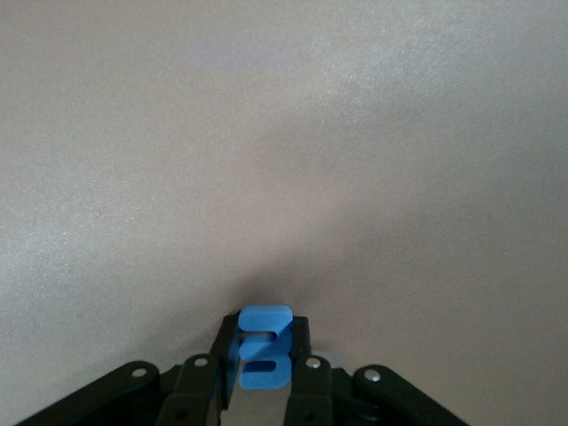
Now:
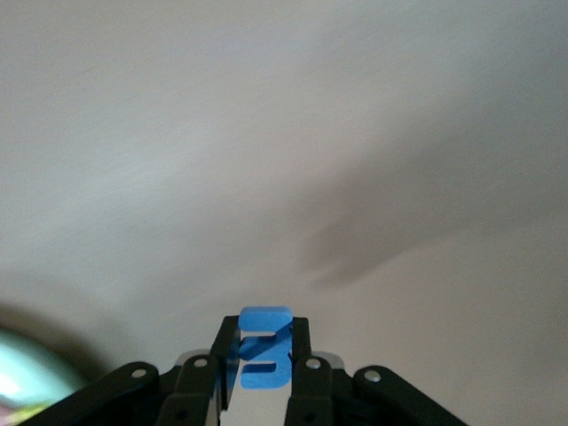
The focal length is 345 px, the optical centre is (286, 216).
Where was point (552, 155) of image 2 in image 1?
[193, 264]
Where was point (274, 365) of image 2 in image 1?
moved
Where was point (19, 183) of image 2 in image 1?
out of view
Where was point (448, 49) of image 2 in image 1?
[48, 131]
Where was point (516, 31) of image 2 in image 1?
[124, 119]
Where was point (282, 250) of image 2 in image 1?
out of view
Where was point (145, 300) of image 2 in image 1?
out of view
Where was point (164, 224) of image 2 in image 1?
out of view
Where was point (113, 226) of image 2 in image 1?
out of view
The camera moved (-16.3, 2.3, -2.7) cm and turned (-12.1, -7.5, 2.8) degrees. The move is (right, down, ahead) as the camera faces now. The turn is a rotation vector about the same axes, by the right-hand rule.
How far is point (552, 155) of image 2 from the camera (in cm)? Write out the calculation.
Same point in image 1: (193, 264)
Lens distortion: small
With the camera's turn undone = (193, 264) rotated by (12.1, 7.5, -2.8) degrees = (241, 194)
Parallax in x = 241 - 552 = -311 px
Pixels from centre = 241 - 286 = -45 px
Depth = (focal length · move right - pixels from centre · move ahead) / parallax = (345 · (-16.3) - (-45) · (-2.7)) / (-311) = (-5623.5 - 121.5) / (-311) = -5745 / (-311) = 18.5 cm
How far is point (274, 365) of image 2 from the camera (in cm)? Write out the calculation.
Same point in image 1: it moved, so can't triangulate
Estimated depth ≈ 14.9 cm
